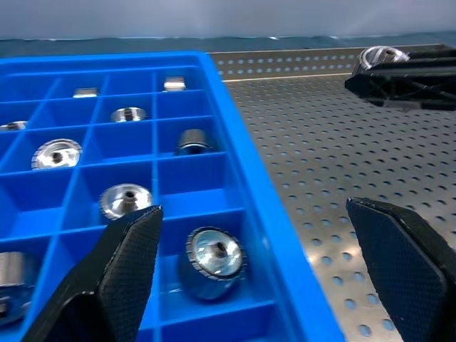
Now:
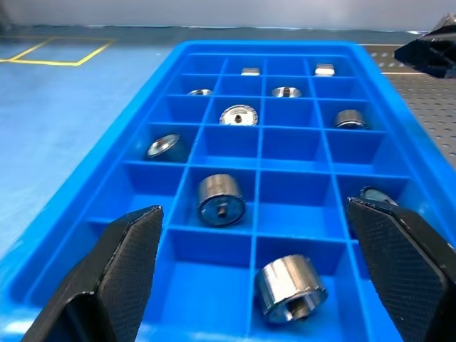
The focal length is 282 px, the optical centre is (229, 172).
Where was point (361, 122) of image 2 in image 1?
[202, 144]
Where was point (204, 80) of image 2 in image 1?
[22, 109]
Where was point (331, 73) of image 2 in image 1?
[182, 87]
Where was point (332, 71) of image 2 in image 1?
[182, 84]
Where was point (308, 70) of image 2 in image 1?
[155, 86]
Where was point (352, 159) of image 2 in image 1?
[199, 187]
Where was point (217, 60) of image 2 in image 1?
[43, 81]
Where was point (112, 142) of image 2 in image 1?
out of view
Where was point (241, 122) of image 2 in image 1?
[60, 162]
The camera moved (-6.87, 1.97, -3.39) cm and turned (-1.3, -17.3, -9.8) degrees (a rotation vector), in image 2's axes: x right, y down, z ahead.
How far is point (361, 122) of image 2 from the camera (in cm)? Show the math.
In image 1: (202, 144)
Lens distortion: small
Corrected for the turn = (202, 144) rotated by (1.3, 17.3, 9.8) degrees = (294, 140)
Parallax in x = 294 - 361 = -67 px
Pixels from centre = 294 - 229 = 65 px
Depth = (focal length * move right - pixels from centre * move ahead) / parallax = (282 * (-6.87) - 65 * (-3.39)) / (-67) = (-1937.34 - (-220.35)) / (-67) = -1716.99 / (-67) = 25.6 cm
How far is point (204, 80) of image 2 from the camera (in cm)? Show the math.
In image 1: (22, 109)
Lens distortion: small
Corrected for the turn = (22, 109) rotated by (1.3, 17.3, 9.8) degrees = (142, 89)
Parallax in x = 142 - 204 = -62 px
Pixels from centre = 142 - 229 = -87 px
Depth = (focal length * move right - pixels from centre * move ahead) / parallax = (282 * (-6.87) - (-87) * (-3.39)) / (-62) = (-1937.34 - 294.93) / (-62) = -2232.27 / (-62) = 36.0 cm
